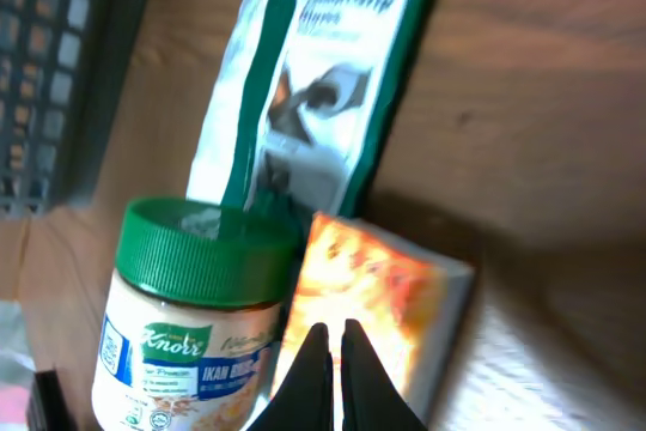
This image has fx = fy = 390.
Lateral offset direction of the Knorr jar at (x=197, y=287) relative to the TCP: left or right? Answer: left
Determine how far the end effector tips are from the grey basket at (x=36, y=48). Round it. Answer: 15 in
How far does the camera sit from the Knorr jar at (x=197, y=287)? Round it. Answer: 5 in
